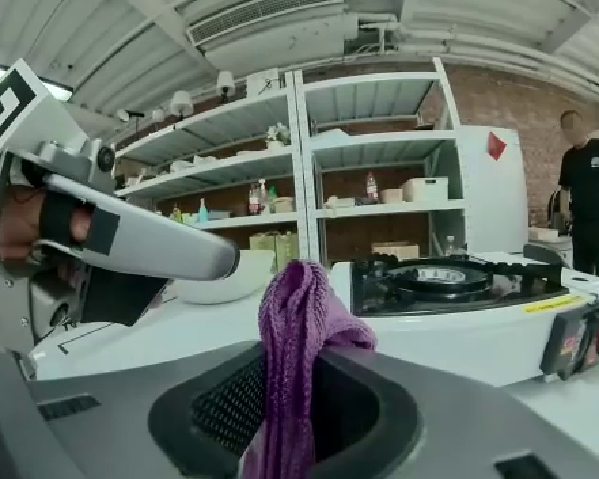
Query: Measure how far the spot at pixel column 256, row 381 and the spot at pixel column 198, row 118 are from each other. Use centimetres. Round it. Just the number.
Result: 179
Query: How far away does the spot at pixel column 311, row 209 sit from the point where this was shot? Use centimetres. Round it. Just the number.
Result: 123
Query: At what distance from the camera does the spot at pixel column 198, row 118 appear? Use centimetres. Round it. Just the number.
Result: 136
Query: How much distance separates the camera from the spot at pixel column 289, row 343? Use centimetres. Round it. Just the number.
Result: 9
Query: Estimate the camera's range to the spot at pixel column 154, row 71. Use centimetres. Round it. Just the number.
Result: 165
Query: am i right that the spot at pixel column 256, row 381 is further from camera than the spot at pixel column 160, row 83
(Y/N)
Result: N
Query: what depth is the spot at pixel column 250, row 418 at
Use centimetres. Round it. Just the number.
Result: 8
